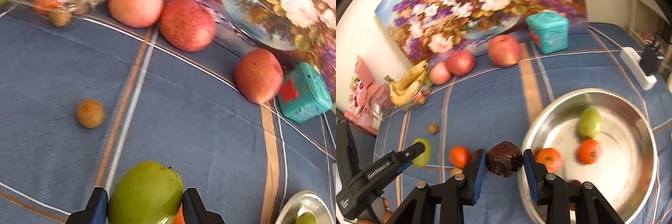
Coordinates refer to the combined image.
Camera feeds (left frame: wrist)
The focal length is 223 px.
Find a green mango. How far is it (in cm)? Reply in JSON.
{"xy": [144, 202], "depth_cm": 10.5}
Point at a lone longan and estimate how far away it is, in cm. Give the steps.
Location: (88, 114)
Endpoints: (87, 99), (91, 128)
Size in the image = √((91 - 87)² + (128 - 99)²) = 29 px
Physical size ≈ 2.6 cm
Depth = focal length × physical size / size in the image = 223 × 2.6 / 29 = 20.0 cm
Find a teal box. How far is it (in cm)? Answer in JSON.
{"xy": [305, 94], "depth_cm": 28.3}
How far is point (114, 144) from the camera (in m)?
0.206
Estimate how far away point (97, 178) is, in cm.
18.9
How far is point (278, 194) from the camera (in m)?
0.253
